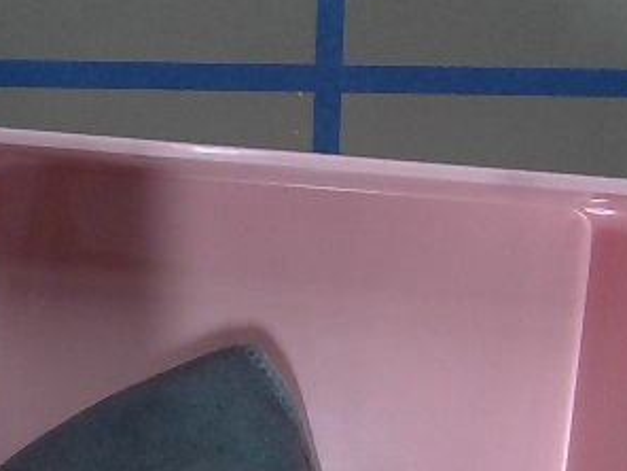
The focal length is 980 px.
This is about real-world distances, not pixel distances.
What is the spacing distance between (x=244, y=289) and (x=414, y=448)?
0.087 metres

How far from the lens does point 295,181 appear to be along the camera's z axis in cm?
35.9

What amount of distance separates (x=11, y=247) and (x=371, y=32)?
6.11 inches

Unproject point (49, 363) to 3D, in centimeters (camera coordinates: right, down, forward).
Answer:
(-9.9, 4.8, 36.4)

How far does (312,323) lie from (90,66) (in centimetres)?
12.6

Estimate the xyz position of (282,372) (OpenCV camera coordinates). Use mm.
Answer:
(-12, 51, 367)

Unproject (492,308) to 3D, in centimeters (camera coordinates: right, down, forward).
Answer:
(6.6, 2.7, 36.6)

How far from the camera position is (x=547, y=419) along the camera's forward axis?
37.0 centimetres

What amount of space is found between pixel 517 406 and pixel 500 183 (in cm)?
13.4

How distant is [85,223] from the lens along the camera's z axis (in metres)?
0.360

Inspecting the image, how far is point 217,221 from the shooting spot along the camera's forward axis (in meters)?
0.362

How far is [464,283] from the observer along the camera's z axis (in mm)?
365

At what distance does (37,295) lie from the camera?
14.24 inches

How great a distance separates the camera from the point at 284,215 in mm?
362

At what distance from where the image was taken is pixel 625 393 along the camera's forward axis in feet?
1.078

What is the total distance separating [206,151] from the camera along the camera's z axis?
26.2 centimetres
